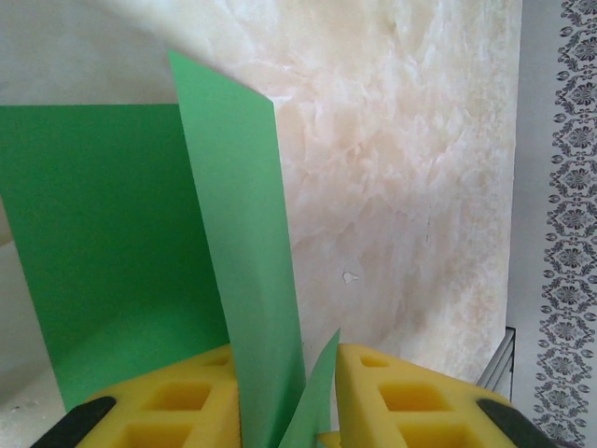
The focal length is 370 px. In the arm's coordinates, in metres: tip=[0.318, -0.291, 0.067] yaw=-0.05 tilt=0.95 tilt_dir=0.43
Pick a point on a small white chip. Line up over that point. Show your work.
Small white chip: at (350, 277)
Where the gripper would land: (184, 321)
Gap right in the picture ≈ 0.108 m
Gap up in the picture ≈ -0.002 m
Picture right, in the arm's axes = (cos(yaw), sin(yaw)) = (cos(-0.05), sin(-0.05)) = (0.999, -0.050)
Picture up, in the arm's axes = (-sin(yaw), cos(yaw)) = (0.050, 0.999)
Move = gap right × picture right + gap up × picture up = 0.108 × (0.999, -0.050) + (-0.002) × (0.050, 0.999) = (0.108, -0.007) m
Goal = tip + move = (0.318, -0.291) + (0.108, -0.007) = (0.426, -0.298) m
Length of the move = √(0.108² + (-0.007)²) = 0.108 m
Lined up to begin with (within 0.02 m)? 0.108 ≥ 0.02, so no
